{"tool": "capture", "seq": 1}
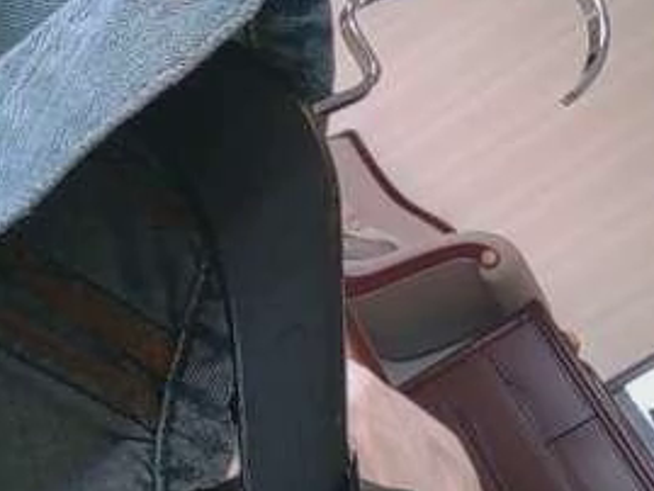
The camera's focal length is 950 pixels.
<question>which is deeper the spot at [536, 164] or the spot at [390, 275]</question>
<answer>the spot at [536, 164]</answer>
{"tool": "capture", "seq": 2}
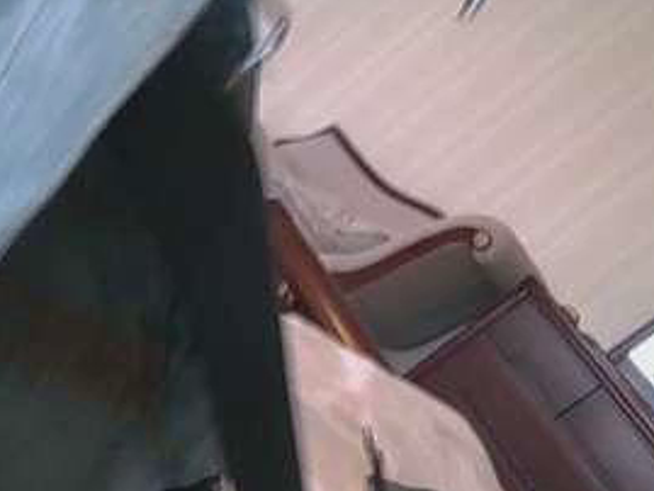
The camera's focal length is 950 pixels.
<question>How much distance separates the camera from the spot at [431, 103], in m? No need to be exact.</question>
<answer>approximately 3.7 meters</answer>
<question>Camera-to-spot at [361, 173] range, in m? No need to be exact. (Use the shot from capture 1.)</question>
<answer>approximately 3.6 meters</answer>
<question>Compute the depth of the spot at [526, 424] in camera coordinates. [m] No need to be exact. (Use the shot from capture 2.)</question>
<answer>approximately 2.8 meters</answer>
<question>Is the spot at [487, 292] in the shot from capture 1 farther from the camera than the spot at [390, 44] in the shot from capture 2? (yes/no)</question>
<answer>no</answer>
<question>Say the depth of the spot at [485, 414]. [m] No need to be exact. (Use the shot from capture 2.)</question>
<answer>approximately 2.8 meters</answer>
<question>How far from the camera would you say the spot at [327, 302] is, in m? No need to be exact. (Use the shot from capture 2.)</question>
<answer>approximately 1.6 meters</answer>
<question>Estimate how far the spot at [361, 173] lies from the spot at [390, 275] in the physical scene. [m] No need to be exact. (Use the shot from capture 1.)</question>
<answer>approximately 0.9 meters</answer>
